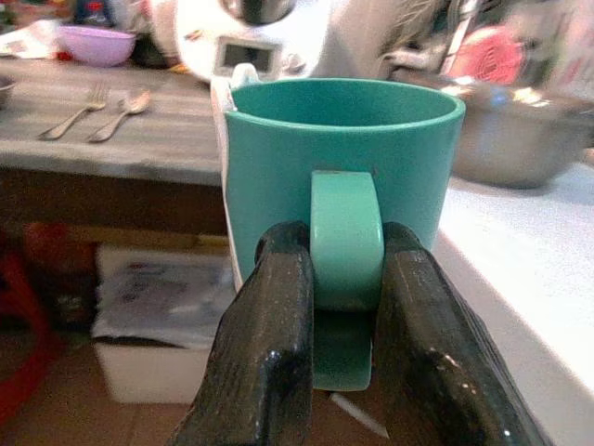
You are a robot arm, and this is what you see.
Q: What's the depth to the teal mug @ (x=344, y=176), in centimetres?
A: 8.9
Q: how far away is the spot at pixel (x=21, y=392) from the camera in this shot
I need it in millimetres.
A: 820
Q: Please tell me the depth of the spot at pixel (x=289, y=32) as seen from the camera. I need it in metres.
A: 0.735
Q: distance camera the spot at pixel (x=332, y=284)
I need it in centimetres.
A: 7.4
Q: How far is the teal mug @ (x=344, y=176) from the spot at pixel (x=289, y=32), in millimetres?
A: 735
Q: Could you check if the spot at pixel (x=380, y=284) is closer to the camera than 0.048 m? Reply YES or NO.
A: NO
